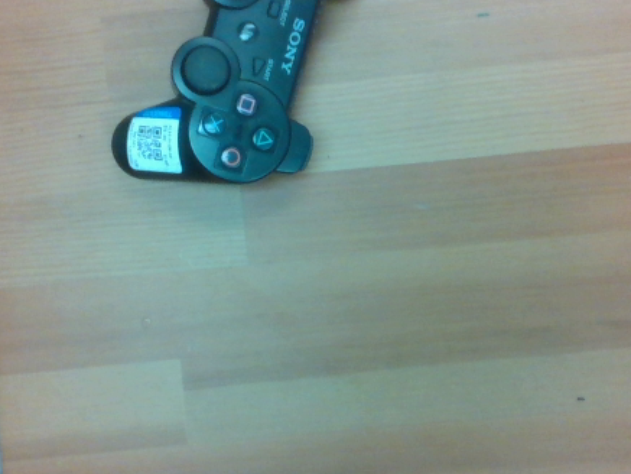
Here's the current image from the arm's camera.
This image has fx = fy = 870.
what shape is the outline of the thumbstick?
round
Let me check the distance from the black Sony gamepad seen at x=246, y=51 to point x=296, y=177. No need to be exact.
7 cm
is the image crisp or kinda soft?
It's a bit soft and grainy, though the larger details are still readable.
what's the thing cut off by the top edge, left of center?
It's a black Sony game controller, partly out of frame.
